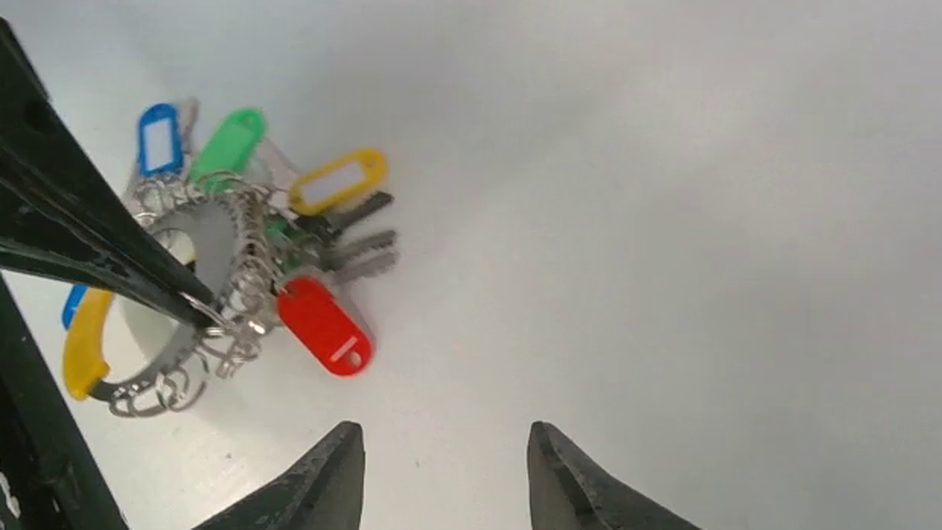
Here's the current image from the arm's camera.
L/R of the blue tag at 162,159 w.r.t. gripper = left
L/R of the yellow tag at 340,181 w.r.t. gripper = left
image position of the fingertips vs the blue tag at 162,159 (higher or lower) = lower
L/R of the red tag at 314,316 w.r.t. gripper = left
